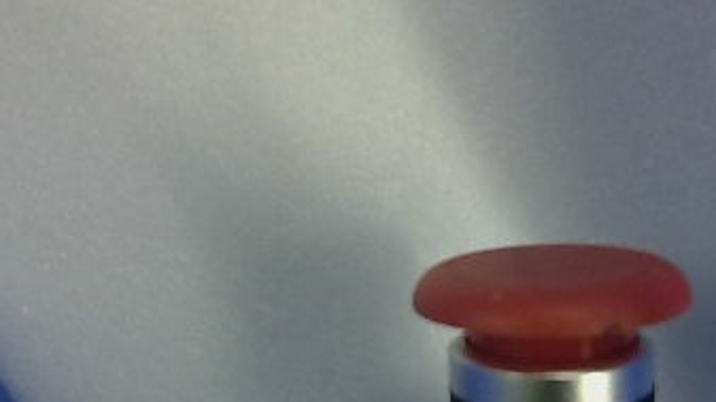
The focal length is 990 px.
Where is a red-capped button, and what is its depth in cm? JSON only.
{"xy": [540, 305], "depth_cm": 13.8}
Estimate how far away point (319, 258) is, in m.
0.183
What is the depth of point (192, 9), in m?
0.170
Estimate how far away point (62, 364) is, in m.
0.185
